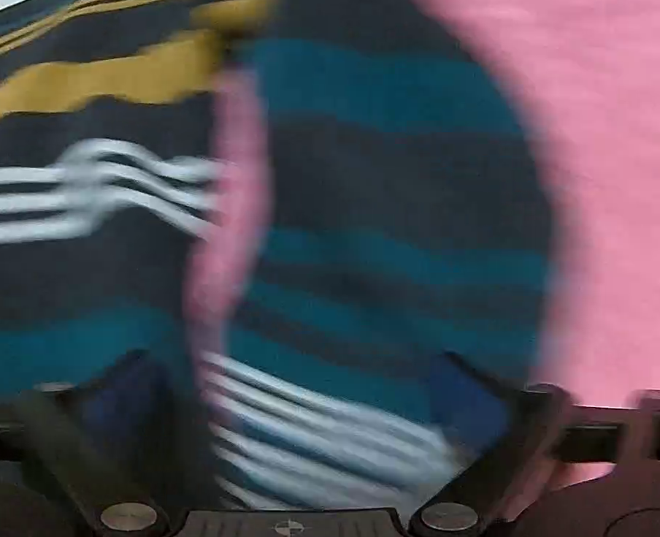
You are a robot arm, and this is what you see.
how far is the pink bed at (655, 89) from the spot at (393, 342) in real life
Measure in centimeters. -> 18.6 cm.
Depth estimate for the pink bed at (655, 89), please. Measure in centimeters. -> 23.0 cm.
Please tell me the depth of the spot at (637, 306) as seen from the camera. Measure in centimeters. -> 20.0 cm.
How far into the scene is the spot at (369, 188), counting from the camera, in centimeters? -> 19.9 cm.
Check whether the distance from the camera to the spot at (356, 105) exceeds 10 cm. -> Yes.
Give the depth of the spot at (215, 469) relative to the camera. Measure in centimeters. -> 16.9 cm.
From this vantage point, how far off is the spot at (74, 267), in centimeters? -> 20.4 cm.
